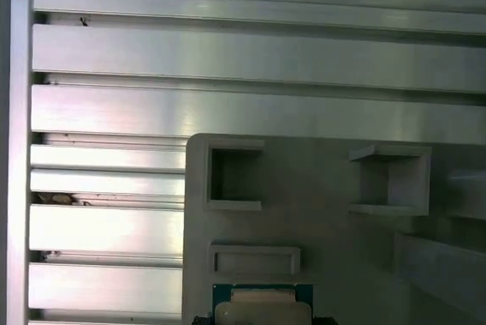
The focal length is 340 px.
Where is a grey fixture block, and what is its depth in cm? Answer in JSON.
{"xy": [394, 170], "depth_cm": 21.5}
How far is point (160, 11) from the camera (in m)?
0.222
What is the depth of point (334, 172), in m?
0.222
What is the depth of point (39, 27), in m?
0.220
